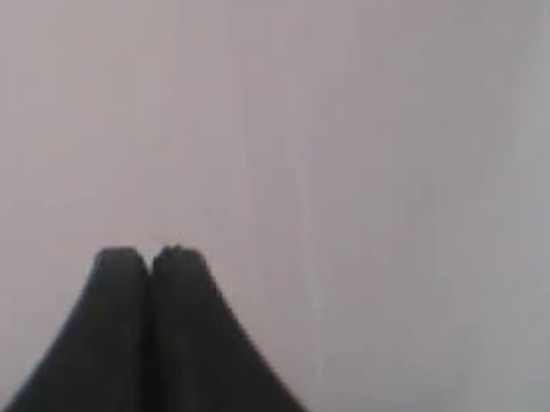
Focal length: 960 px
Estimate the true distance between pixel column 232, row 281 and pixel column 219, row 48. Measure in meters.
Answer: Best guess: 0.181 m.
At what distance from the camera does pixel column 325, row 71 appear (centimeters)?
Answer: Close to 72.2 cm.
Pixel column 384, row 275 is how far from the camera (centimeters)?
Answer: About 77.1 cm from the camera.
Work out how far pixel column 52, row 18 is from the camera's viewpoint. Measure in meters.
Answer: I'd say 0.697 m.
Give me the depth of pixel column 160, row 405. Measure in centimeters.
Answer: It's 9.6 cm away.
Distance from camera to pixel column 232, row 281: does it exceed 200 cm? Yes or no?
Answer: No.
